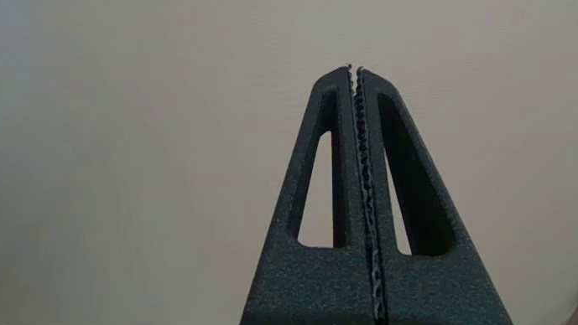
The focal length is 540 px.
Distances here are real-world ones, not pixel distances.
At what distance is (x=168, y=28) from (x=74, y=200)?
0.266 meters

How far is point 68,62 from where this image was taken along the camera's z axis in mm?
488

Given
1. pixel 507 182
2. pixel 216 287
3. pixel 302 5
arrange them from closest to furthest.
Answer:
pixel 302 5 → pixel 507 182 → pixel 216 287

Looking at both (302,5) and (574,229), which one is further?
(574,229)

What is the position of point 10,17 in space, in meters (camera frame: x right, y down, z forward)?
(-0.240, -0.126, 0.460)

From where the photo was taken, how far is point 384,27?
442 millimetres

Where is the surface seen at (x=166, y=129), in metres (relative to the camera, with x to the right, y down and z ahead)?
(-0.120, -0.034, 0.536)

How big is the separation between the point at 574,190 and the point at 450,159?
132 millimetres

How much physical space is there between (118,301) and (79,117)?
32.4cm

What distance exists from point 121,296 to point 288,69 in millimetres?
437

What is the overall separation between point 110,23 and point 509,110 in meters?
0.364

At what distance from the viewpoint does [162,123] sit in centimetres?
53.1

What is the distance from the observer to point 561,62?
450 millimetres

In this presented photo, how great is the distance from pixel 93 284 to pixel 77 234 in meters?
0.103

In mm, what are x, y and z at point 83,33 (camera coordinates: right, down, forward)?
(-178, -113, 465)

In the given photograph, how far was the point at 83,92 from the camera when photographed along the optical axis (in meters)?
0.511

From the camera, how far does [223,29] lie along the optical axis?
0.453 meters

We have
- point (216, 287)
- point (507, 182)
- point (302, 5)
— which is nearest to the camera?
point (302, 5)

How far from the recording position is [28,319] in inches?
32.21

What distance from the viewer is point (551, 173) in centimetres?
53.4

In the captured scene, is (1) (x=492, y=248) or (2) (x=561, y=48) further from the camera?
(1) (x=492, y=248)

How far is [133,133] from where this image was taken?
21.34 inches

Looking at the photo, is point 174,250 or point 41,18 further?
point 174,250
